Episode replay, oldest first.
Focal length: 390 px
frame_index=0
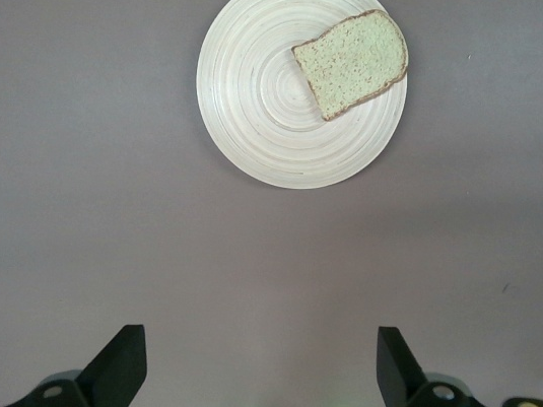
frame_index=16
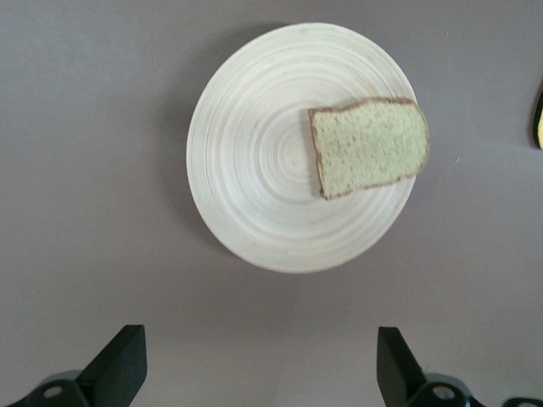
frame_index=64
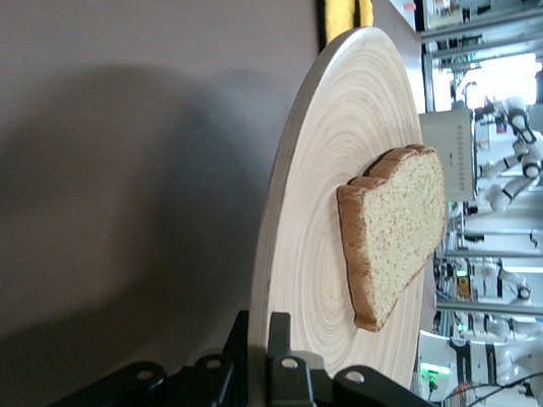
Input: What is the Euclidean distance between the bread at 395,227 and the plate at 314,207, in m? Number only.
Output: 0.098
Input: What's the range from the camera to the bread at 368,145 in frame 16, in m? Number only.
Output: 0.492
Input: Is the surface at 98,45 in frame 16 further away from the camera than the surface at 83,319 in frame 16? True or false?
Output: false
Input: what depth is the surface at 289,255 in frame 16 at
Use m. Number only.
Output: 0.520
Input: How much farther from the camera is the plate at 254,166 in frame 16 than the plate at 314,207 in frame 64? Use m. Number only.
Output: 0.270
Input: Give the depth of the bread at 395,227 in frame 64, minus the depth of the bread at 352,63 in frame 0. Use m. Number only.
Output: -0.256
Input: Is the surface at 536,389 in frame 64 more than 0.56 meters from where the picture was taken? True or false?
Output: true
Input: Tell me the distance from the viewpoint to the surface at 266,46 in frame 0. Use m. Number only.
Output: 0.579
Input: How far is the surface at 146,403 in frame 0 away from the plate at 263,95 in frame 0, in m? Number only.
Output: 0.590
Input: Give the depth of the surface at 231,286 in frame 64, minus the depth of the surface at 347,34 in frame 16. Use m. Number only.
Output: -0.158
